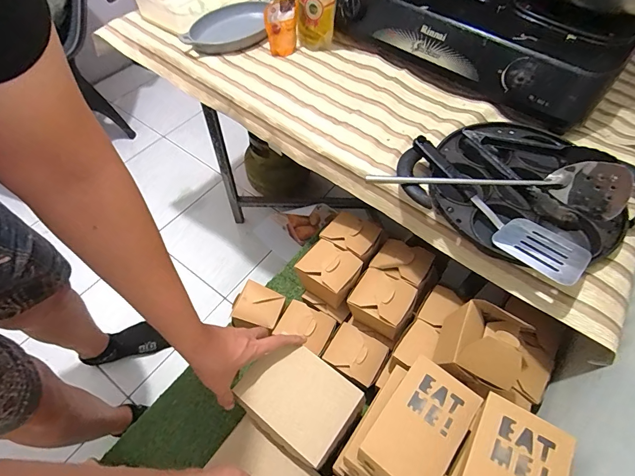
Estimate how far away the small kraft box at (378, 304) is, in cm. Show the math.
Endpoints: (351, 292), (407, 324)
True size ≈ 11.7 cm
Apparent size = √((407 − 351)² + (324 − 292)²) = 64 px
Focal length ≈ 360 px
Depth = focal length × true size / apparent size = 360 × 11.7 / 64 = 65.8 cm
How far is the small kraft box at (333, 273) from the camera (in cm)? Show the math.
Endpoints: (303, 256), (352, 288)
True size ≈ 11.2 cm
Apparent size = √((352 − 303)² + (288 − 256)²) = 59 px
Depth = focal length × true size / apparent size = 360 × 11.2 / 59 = 68.3 cm
